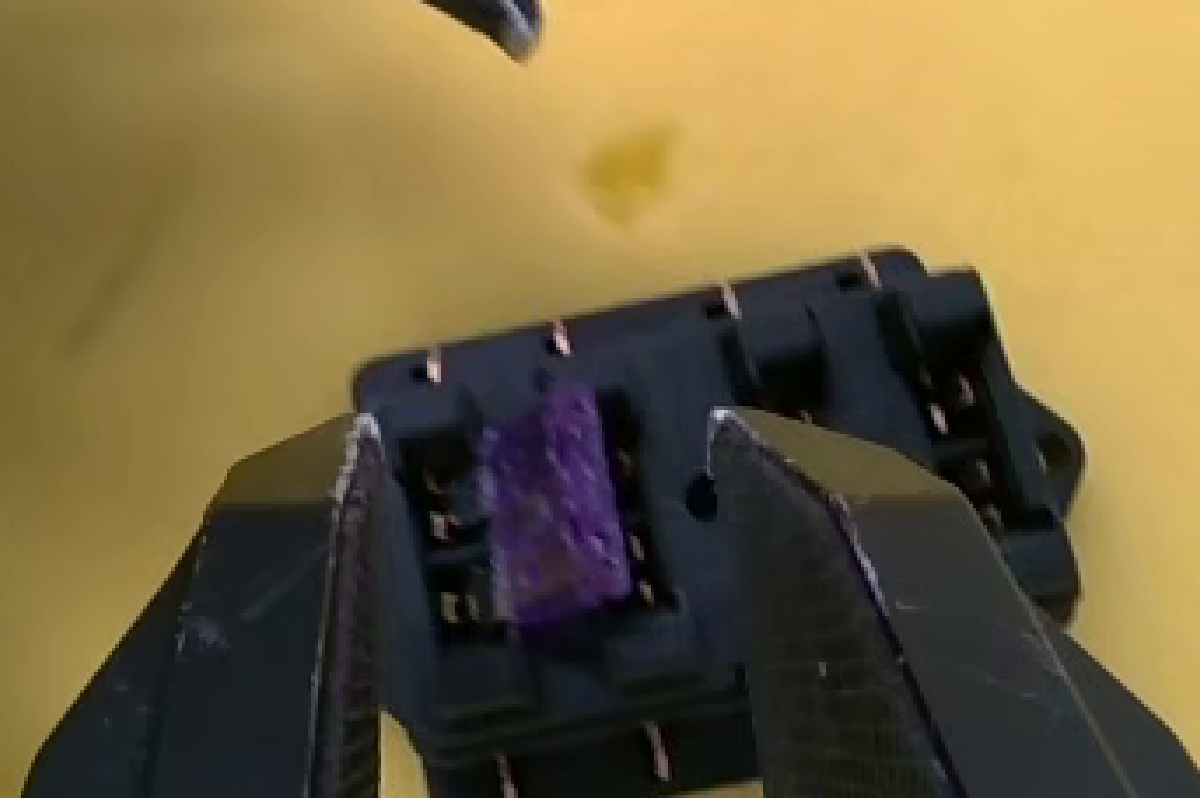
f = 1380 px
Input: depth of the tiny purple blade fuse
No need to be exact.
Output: 5 inches
